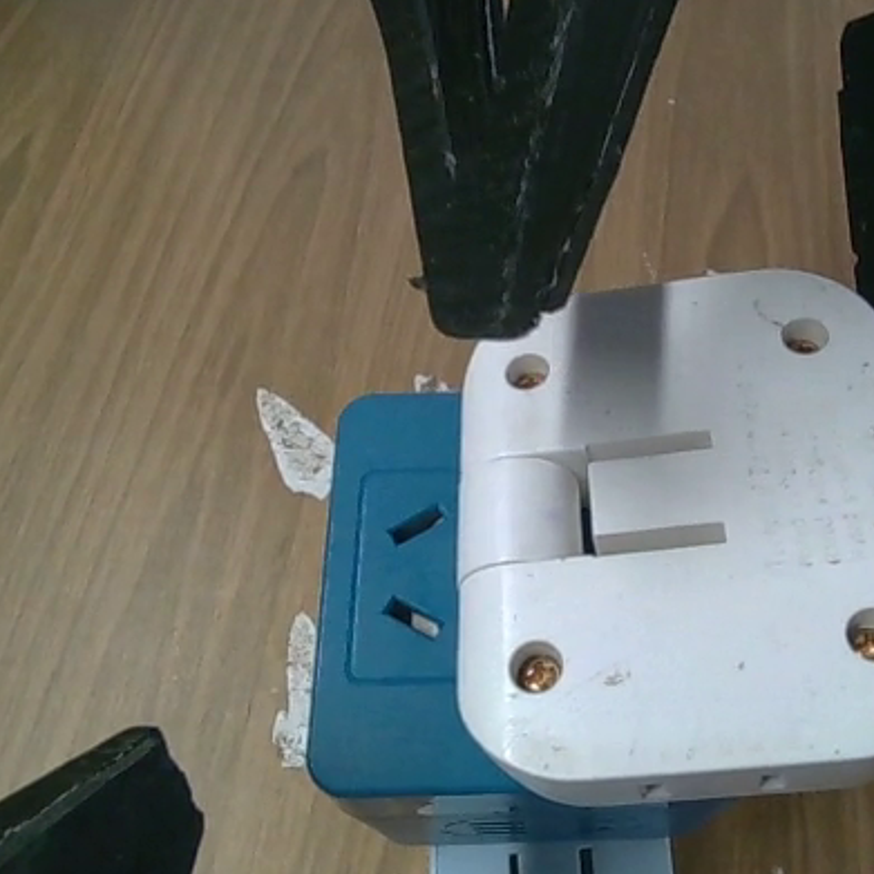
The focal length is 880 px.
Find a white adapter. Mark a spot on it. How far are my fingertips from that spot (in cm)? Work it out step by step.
Where the fingertips would meet: pixel (562, 775), depth ≈ 9.6 cm
White adapter: pixel (716, 604), depth ≈ 9.6 cm
Forward = object depth - fingertip depth = 9.6 - 9.6 = 0.0 cm
Right of the fingertips ≈ 1.7 cm
Down from the fingertips ≈ -1.9 cm
Straight-line distance = √(forward² + right² + down²) = √(0.0² + 1.7² + (-1.9)²) = 2.5 cm
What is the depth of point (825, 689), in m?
0.090
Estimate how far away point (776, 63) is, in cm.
29.5
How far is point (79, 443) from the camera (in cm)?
22.3
